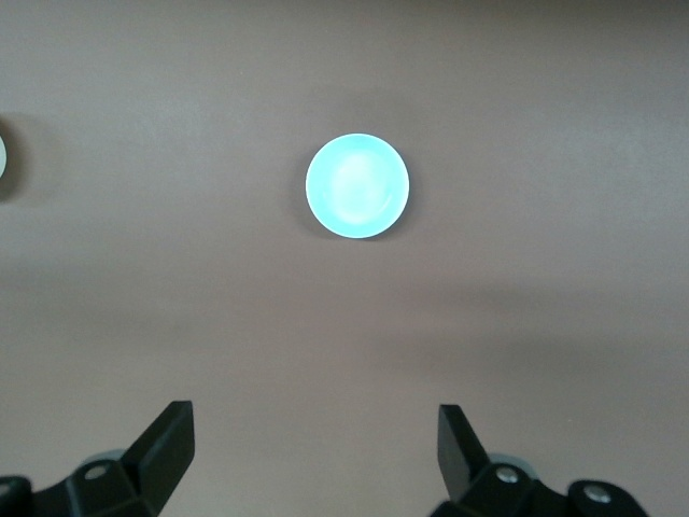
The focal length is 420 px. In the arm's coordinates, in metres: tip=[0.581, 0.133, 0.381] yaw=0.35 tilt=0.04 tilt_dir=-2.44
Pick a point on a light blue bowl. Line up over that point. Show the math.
Light blue bowl: pixel (357, 178)
Spot straight below the gripper: (347, 267)
Error right in the picture ≈ 0.014 m
Error up in the picture ≈ 0.114 m
Picture right, in the arm's axes = (cos(yaw), sin(yaw)) = (cos(0.35), sin(0.35)) = (0.939, 0.343)
Picture up, in the arm's axes = (-sin(yaw), cos(yaw)) = (-0.343, 0.939)
Move = error right * picture right + error up * picture up = 0.014 * (0.939, 0.343) + 0.114 * (-0.343, 0.939) = (-0.026, 0.112) m
Goal = tip + move = (0.581, 0.133) + (-0.026, 0.112) = (0.555, 0.245) m
Length of the move = sqrt((-0.026)^2 + 0.112^2) = 0.115 m
Already lined up (within 0.02 m)? 0.115 >= 0.02, so no
